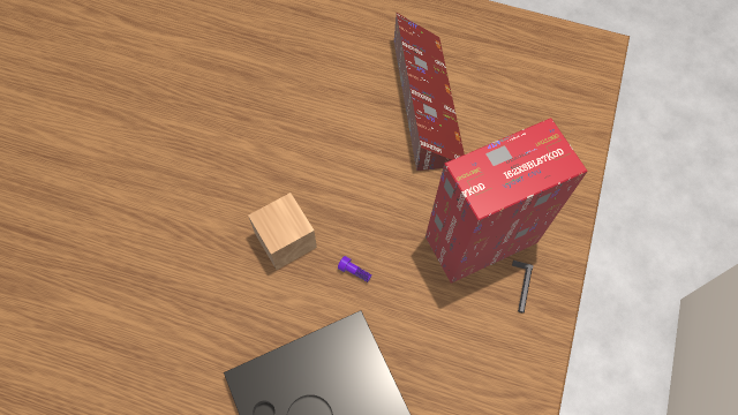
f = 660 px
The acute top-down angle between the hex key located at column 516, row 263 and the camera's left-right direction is 75 deg.
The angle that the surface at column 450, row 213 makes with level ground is 90 deg.
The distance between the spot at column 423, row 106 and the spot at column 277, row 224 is 16.8 cm.
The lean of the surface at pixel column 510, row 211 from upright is 1 deg.
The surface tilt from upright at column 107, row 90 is 90 deg.
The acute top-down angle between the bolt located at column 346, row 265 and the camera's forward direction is 62 deg.
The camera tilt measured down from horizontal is 66 deg.
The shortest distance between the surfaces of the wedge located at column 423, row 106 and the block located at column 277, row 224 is 11.3 cm.
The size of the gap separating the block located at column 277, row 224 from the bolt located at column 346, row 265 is 2.6 cm.
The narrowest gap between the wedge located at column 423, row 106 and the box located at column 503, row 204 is 4.5 cm.
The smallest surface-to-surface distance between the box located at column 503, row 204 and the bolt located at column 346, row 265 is 5.7 cm.
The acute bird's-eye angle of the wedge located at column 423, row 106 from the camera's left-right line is 83 deg.
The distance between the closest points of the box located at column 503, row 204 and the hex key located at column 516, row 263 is 0.5 cm.
